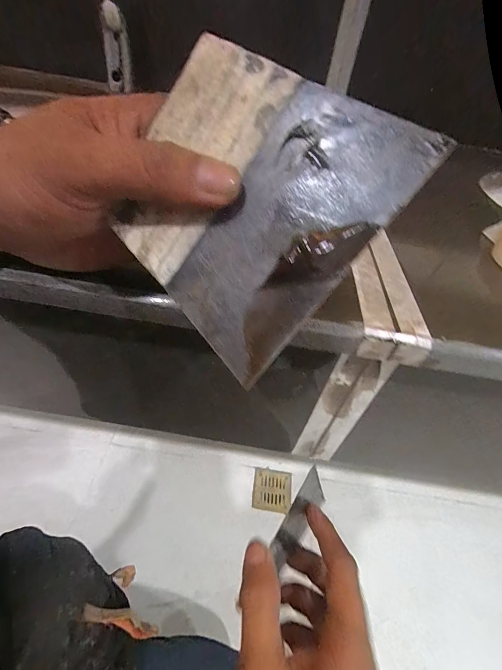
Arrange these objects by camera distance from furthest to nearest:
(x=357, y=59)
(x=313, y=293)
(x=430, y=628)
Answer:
(x=430, y=628) > (x=357, y=59) > (x=313, y=293)

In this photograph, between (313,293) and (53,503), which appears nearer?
(313,293)

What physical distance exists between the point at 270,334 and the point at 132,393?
0.228 metres

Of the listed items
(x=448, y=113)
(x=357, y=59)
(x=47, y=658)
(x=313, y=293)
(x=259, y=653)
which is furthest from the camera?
(x=448, y=113)

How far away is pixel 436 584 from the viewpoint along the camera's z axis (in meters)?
0.776

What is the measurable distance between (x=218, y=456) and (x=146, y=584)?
1.092ft

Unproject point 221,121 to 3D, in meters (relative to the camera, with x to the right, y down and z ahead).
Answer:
(-0.011, -0.082, 0.118)

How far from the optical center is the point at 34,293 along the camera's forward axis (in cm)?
18.2

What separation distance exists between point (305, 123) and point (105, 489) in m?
0.978

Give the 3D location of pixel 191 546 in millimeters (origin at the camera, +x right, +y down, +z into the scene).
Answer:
(-146, 521, 759)

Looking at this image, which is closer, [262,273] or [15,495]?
[262,273]

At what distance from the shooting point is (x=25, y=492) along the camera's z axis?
0.806 meters

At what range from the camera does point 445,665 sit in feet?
2.255

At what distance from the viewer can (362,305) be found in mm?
192

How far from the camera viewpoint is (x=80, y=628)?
0.252 meters

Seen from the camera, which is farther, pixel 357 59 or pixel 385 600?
pixel 385 600

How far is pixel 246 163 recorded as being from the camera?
12.0 centimetres

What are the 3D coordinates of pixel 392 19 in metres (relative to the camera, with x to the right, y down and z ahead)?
(0.236, -0.525, 0.512)

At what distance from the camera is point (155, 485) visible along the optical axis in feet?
2.826

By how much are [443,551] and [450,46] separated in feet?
3.709

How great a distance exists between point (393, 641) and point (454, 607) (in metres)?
0.188

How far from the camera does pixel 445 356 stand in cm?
18.1

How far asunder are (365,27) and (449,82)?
210 millimetres
